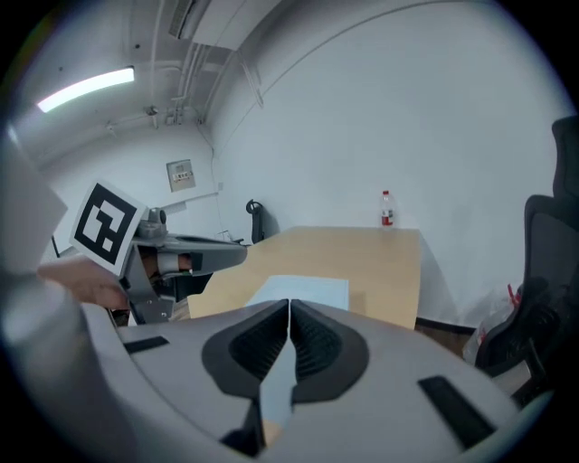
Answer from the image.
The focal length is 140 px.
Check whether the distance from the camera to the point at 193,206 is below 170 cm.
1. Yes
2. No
2
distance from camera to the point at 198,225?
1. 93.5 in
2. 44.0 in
1
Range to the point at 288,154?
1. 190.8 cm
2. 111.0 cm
2
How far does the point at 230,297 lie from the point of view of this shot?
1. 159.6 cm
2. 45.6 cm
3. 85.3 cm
2
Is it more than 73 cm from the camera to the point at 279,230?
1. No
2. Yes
2
